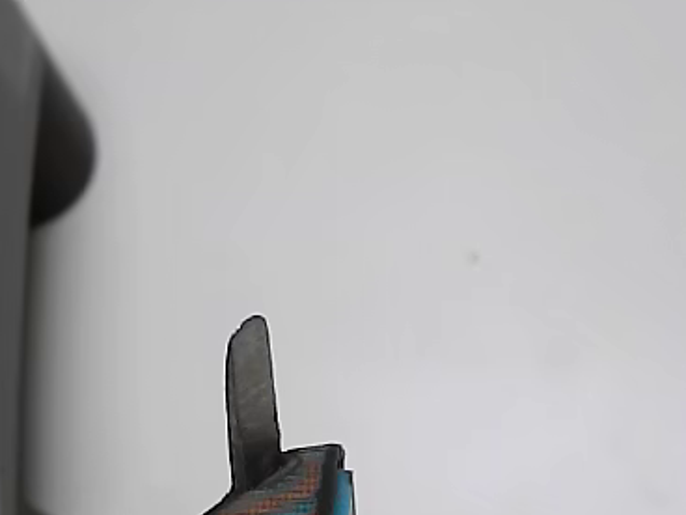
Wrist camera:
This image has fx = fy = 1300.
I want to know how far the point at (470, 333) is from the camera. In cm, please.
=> About 30.1 centimetres from the camera.
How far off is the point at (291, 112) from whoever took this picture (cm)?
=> About 33.4 centimetres.
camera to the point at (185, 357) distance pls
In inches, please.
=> Estimated at 12.3 inches.
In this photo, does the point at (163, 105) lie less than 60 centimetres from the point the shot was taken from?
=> yes
